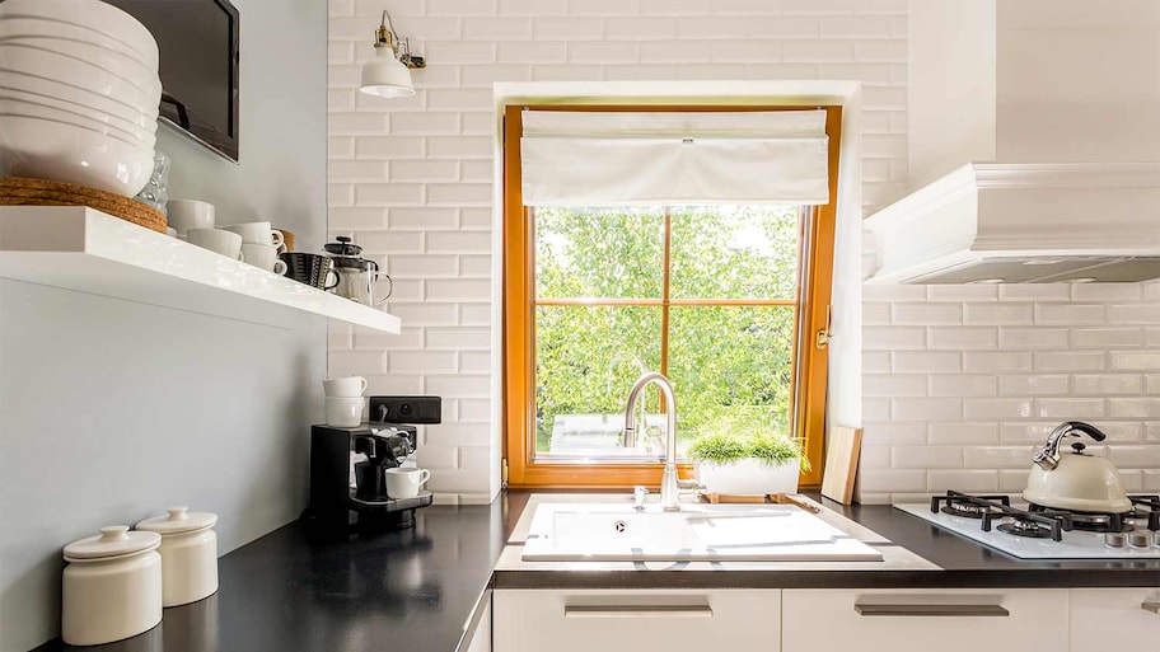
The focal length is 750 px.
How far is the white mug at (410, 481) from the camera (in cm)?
193.4
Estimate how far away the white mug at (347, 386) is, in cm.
200.6
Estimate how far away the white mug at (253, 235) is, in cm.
135.6
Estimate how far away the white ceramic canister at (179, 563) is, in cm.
130.8
